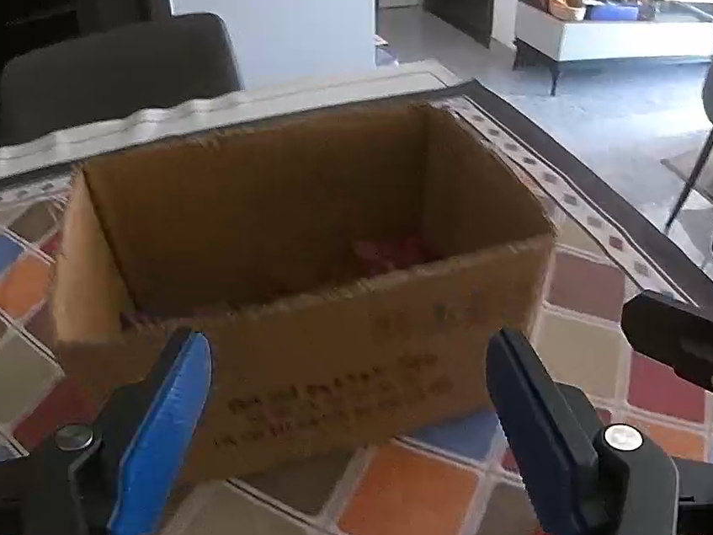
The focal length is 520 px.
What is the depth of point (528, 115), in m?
2.21
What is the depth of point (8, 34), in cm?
266.1
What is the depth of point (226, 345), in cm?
19.7
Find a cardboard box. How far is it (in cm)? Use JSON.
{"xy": [229, 236], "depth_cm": 34.3}
